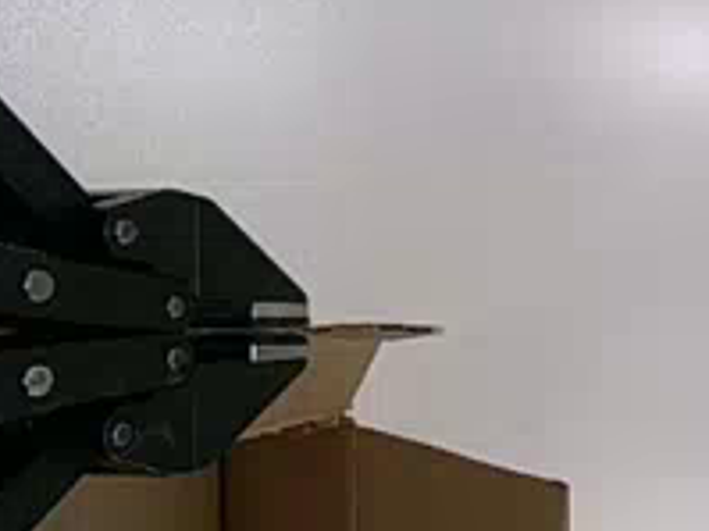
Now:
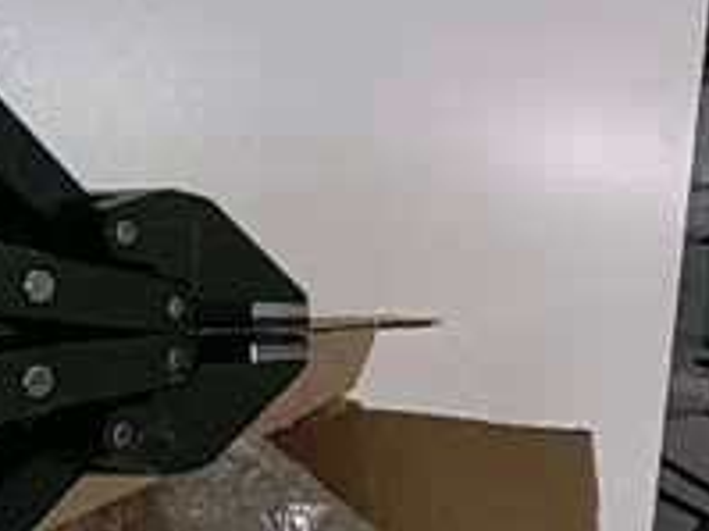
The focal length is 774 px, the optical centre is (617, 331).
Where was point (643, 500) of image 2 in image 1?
out of view
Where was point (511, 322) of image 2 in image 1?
[617, 233]
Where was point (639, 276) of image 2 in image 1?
out of view
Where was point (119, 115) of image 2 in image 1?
[261, 58]
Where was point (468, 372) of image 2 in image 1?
[579, 282]
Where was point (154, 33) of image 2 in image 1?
out of view
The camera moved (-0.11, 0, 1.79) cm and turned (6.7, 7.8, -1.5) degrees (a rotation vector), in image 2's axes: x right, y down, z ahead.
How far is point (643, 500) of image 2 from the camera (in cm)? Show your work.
Same point in image 1: out of view, so can't triangulate
Estimated depth ~ 57.4 cm
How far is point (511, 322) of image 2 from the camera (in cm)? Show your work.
Same point in image 1: (617, 233)
Lens distortion: small
With the camera's turn undone = (617, 233) rotated by (-6.7, -7.8, 1.5) degrees = (513, 322)
Shift in x = 513 - 511 = 2 px, too small to triangulate
Estimated depth ~ 42.9 cm
